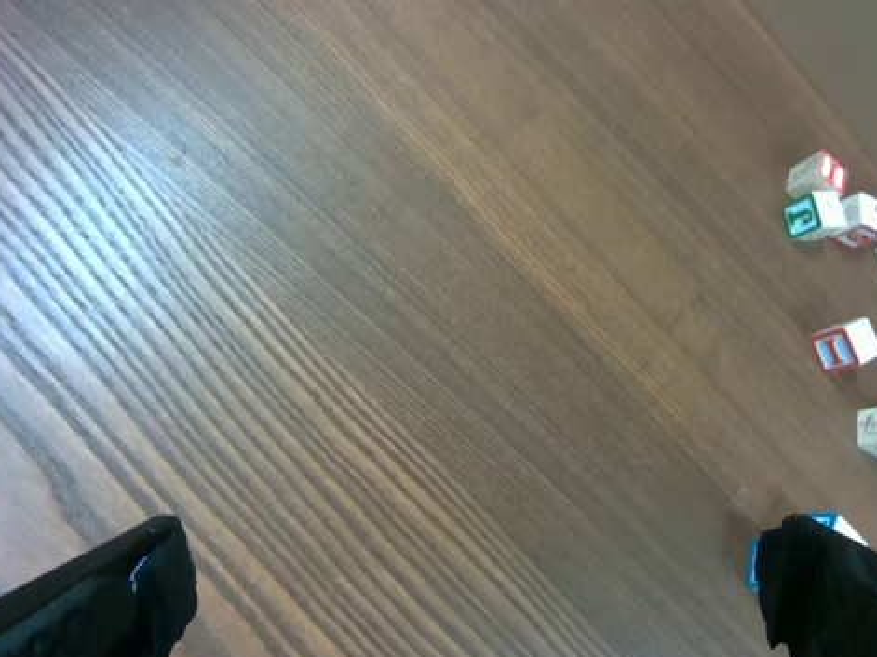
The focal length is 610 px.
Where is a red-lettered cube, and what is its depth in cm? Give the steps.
Position in the image: (816, 175)
Edges: (789, 176), (846, 171)
Size in the image = √((846 − 789)² + (176 − 171)²) = 57 px
Physical size ≈ 4.4 cm
Depth = focal length × physical size ÷ size in the image = 610 × 4.4 ÷ 57 = 47.1 cm
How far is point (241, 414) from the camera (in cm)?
27.2
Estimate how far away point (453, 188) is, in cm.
35.2
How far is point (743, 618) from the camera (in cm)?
35.8
